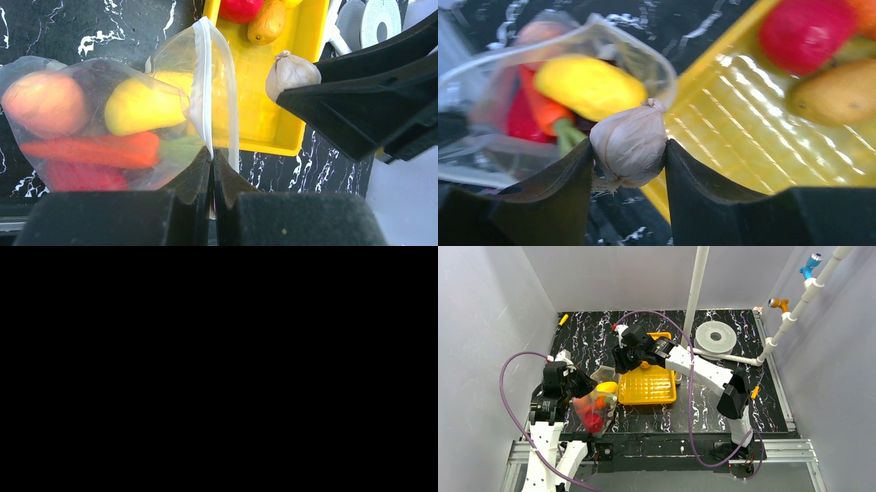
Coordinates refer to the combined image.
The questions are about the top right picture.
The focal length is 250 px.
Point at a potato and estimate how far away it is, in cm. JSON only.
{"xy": [843, 91], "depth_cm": 22.5}
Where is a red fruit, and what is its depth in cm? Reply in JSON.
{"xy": [805, 21], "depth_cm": 22.0}
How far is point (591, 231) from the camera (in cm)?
39.8
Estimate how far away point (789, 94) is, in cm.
29.1
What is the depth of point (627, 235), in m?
0.376
